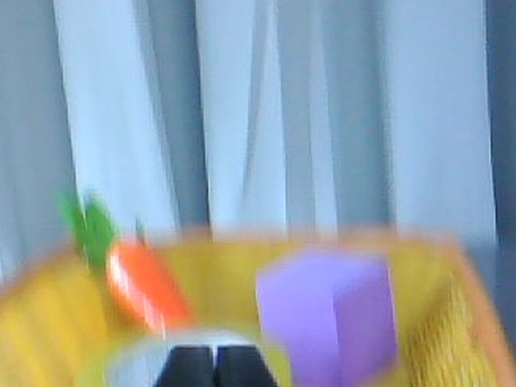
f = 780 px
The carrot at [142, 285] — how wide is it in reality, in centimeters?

Probably around 4 centimeters.

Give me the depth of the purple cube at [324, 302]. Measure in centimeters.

Looks like 45 centimeters.

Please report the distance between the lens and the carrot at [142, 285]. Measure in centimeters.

It's roughly 53 centimeters from the lens.

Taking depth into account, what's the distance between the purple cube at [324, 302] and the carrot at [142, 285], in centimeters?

Around 14 centimeters, point to point.

